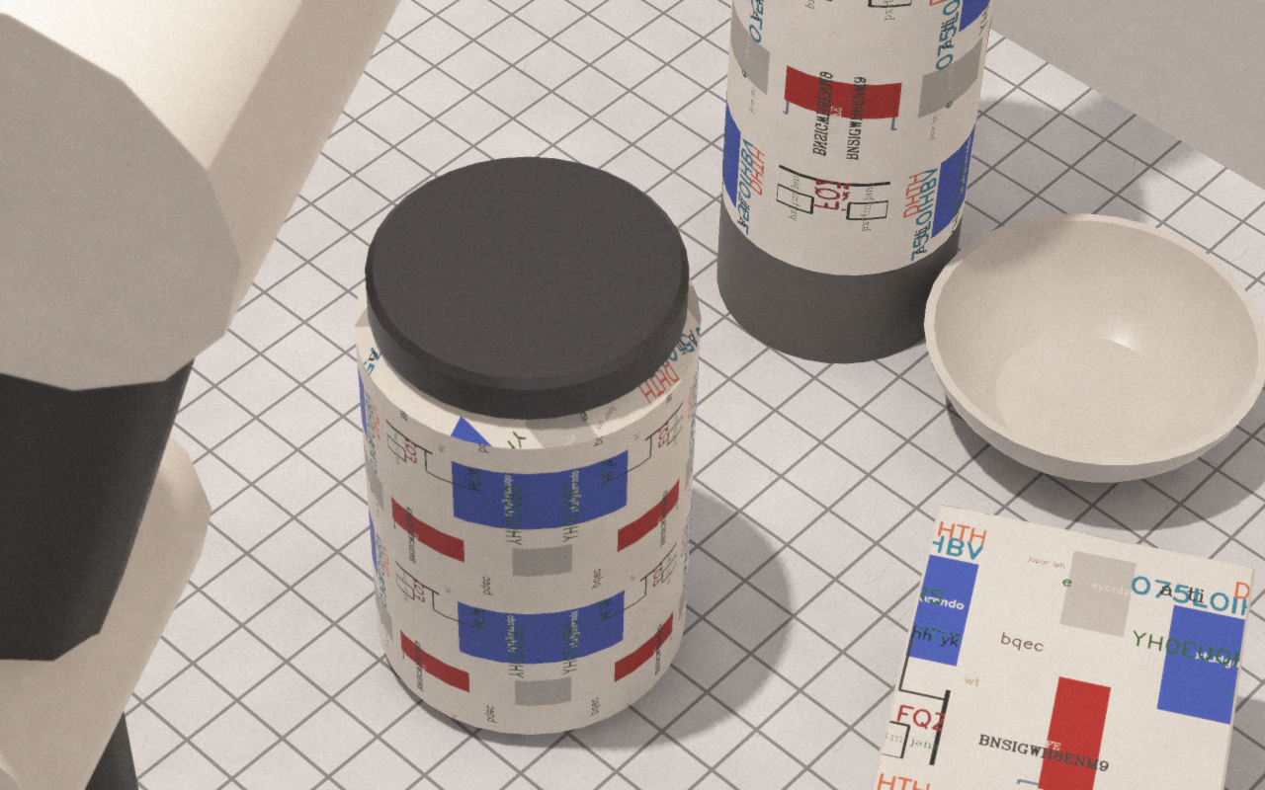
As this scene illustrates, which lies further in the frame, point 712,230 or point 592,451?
point 712,230

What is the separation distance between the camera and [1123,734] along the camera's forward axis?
750 millimetres

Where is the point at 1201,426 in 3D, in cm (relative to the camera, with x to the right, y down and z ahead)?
(17.2, 0.9, 89.2)

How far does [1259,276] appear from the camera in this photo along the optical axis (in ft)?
3.122

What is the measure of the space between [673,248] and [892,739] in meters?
0.137

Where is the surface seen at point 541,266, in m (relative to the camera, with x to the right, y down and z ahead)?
(-0.023, -0.033, 0.742)

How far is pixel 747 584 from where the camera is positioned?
0.864 m

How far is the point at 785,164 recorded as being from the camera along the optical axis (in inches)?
34.14

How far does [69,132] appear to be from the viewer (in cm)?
42.8

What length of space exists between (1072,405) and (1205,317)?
0.050 m

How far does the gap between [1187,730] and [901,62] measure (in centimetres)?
20.7

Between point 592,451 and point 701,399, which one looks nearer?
point 592,451

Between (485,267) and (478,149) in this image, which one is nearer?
(485,267)

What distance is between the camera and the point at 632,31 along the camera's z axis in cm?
102.5

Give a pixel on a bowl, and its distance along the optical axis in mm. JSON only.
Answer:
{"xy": [1094, 346], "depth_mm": 924}

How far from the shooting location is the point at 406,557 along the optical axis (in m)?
0.782

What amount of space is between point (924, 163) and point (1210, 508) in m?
0.137

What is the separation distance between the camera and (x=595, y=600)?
0.780 metres
